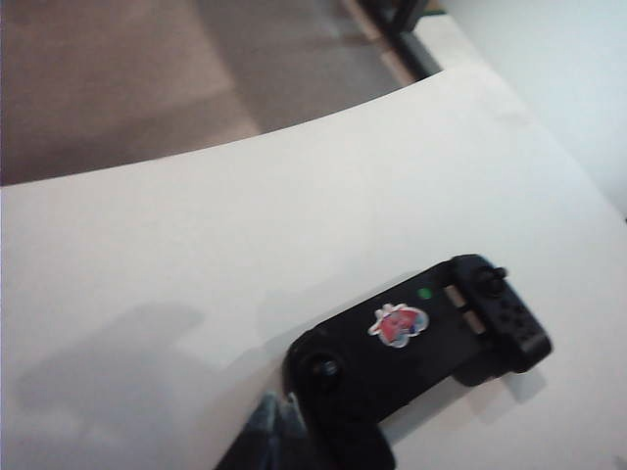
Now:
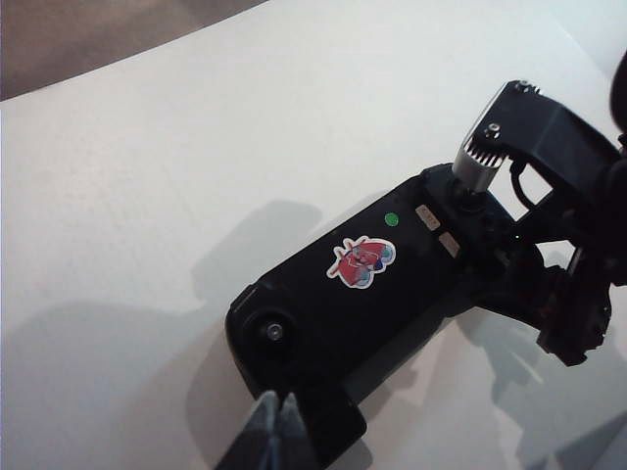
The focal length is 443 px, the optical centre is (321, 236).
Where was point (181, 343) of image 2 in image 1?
[244, 373]
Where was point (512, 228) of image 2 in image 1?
[524, 314]
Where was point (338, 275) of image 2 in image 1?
[379, 333]
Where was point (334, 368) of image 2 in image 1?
[371, 410]
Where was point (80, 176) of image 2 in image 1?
[182, 228]
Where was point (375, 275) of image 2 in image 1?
[409, 338]
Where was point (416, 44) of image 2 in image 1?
[451, 157]
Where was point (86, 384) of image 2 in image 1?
[165, 396]
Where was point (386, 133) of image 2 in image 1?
[422, 224]
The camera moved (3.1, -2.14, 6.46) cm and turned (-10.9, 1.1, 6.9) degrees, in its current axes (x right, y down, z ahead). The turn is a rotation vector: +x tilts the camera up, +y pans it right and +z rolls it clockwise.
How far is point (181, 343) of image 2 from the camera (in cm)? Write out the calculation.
In image 1: (244, 373)
Lens distortion: small
Corrected for the turn = (244, 373) rotated by (10.9, -1.1, -6.9) degrees = (250, 294)
Parallax in x = 250 − 181 = 69 px
Pixels from centre = 250 − 321 = -71 px
Depth = (focal length × move right − pixels from centre × move ahead) ÷ parallax = (443 × 3.1 − (-71) × 6.46) ÷ 69 = (1373.3 − (-458.66)) ÷ 69 = 1831.96 ÷ 69 = 26.6 cm
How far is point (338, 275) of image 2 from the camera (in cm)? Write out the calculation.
In image 1: (379, 333)
Lens distortion: small
Corrected for the turn = (379, 333) rotated by (10.9, -1.1, -6.9) degrees = (375, 240)
Parallax in x = 375 − 338 = 37 px
Pixels from centre = 375 − 321 = 54 px
Depth = (focal length × move right − pixels from centre × move ahead) ÷ parallax = (443 × 3.1 − 54 × 6.46) ÷ 37 = (1373.3 − 348.84) ÷ 37 = 1024.46 ÷ 37 = 27.7 cm
